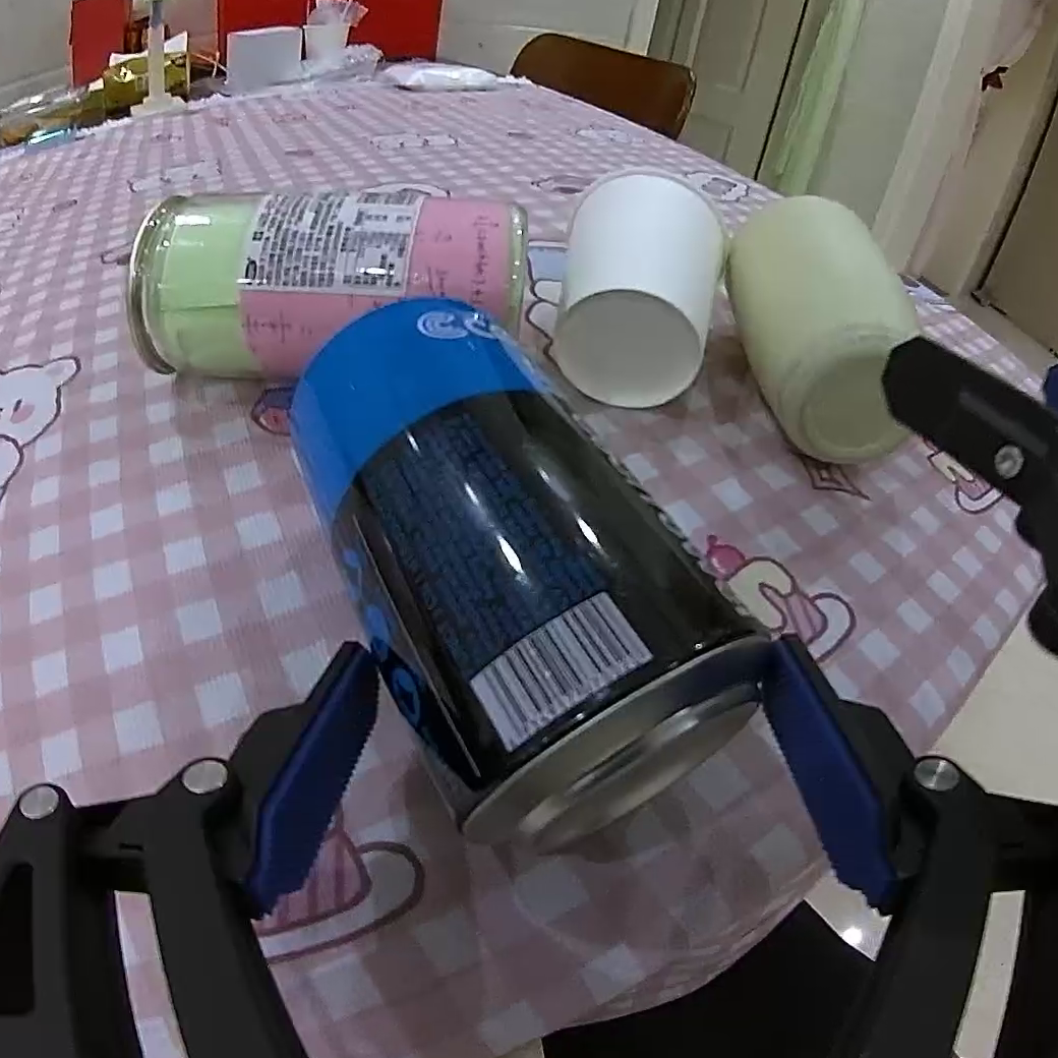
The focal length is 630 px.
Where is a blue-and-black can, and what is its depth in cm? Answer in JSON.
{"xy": [564, 659], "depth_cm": 8.8}
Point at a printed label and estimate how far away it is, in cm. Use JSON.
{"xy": [309, 242], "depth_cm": 16.4}
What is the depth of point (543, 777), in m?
0.084
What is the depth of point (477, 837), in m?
0.091
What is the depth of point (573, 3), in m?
1.203
